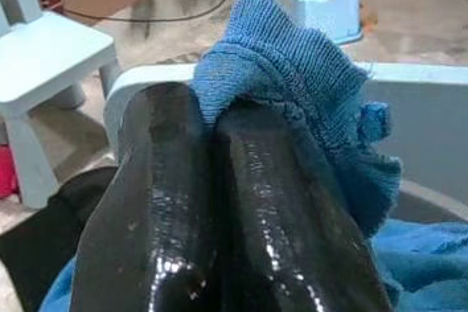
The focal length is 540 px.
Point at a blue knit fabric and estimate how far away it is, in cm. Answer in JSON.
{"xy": [286, 66], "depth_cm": 9.4}
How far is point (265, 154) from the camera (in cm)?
7.0
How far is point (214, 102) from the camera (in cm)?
8.8
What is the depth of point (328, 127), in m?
0.097
